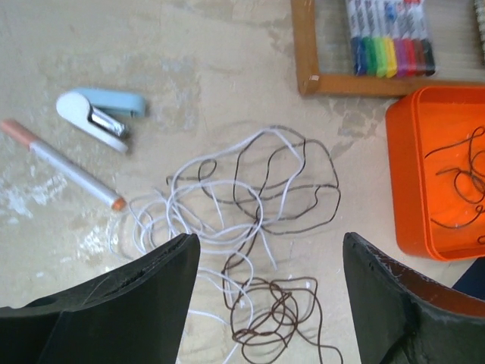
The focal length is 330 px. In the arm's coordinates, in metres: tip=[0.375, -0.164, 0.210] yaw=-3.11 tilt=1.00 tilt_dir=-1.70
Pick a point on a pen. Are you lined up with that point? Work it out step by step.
Pen: at (13, 128)
Going straight down, the gripper lands at: (230, 236)
Offset right in the image ≈ -0.195 m
Offset up in the image ≈ 0.093 m
Image right, in the arm's axes = (cos(yaw), sin(yaw)) = (cos(-3.11), sin(-3.11)) = (-1.000, -0.032)
Image up, in the arm's axes = (-sin(yaw), cos(yaw)) = (0.032, -1.000)
Move = offset right × image right + offset up × image up = -0.195 × (-1.000, -0.032) + 0.093 × (0.032, -1.000) = (0.198, -0.087) m
New position = tip + move = (0.375, -0.164) + (0.198, -0.087) = (0.573, -0.251) m
Length of the move = √(0.198² + (-0.087)²) = 0.216 m
Lined up (within 0.02 m)? 0.216 ≥ 0.02, so no
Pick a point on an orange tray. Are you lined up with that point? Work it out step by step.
Orange tray: at (434, 119)
Going straight down, the gripper lands at: (230, 236)
Offset right in the image ≈ 0.245 m
Offset up in the image ≈ 0.144 m
Image right, in the arm's axes = (cos(yaw), sin(yaw)) = (cos(-3.11), sin(-3.11)) = (-1.000, -0.032)
Image up, in the arm's axes = (-sin(yaw), cos(yaw)) = (0.032, -1.000)
Move = offset right × image right + offset up × image up = 0.245 × (-1.000, -0.032) + 0.144 × (0.032, -1.000) = (-0.240, -0.152) m
New position = tip + move = (0.375, -0.164) + (-0.240, -0.152) = (0.135, -0.316) m
Length of the move = √((-0.240)² + (-0.152)²) = 0.284 m
Lined up (within 0.02 m)? 0.284 ≥ 0.02, so no
